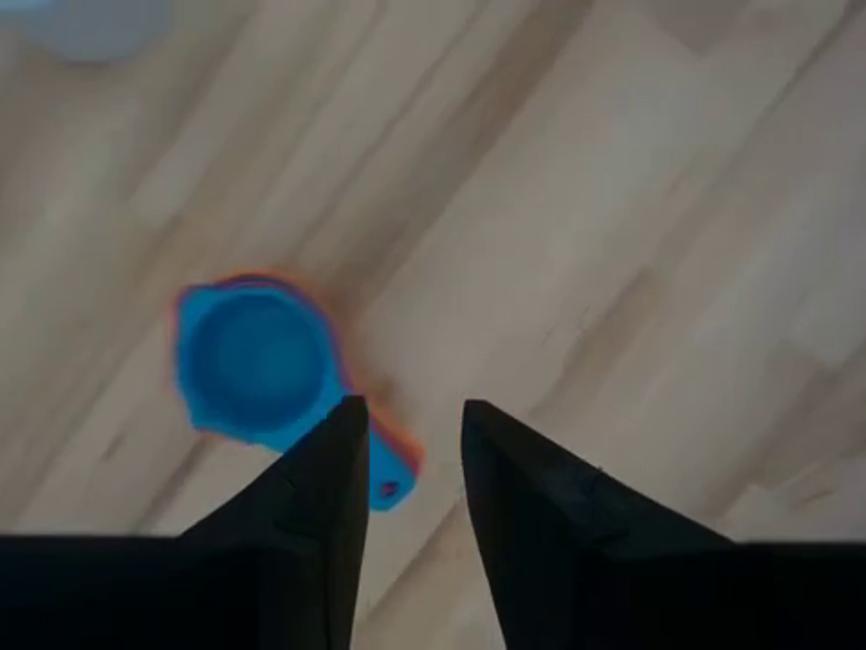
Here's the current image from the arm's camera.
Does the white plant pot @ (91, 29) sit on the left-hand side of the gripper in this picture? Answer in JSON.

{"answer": true}

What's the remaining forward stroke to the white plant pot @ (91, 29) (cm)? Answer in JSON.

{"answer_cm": 20.8}

